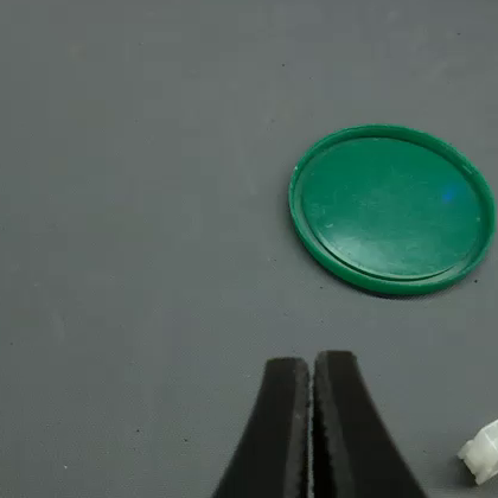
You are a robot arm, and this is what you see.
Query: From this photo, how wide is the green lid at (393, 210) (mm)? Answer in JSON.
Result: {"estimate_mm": 84}
